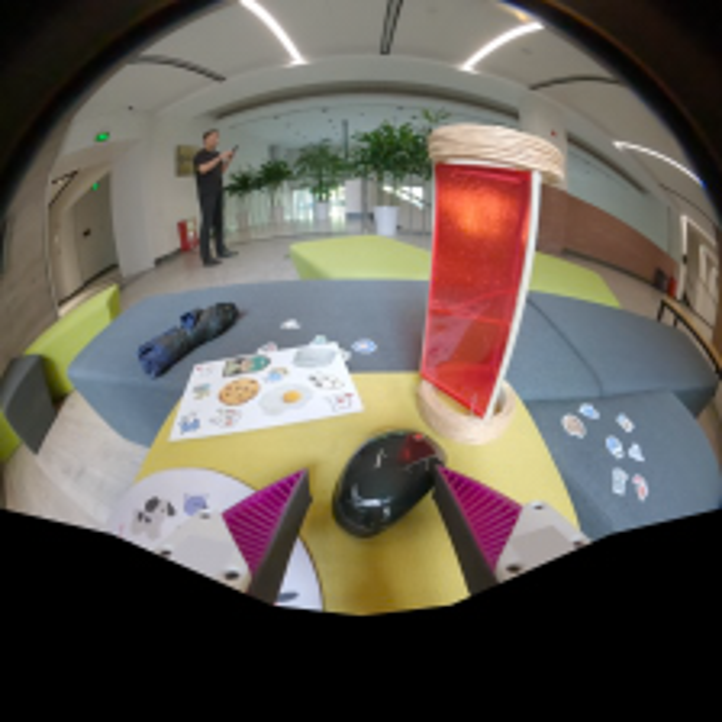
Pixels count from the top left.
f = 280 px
(1) how far away is the point at (568, 249) from the camera in this shot
I need it in cm. Leave out the unit.
Solution: 413
(2) Find the depth of the point at (388, 559). I need it in cm. Leave out the unit.
Solution: 16
(3) please estimate depth for the point at (494, 546)
I need it in cm. Leave out the unit.
Solution: 7
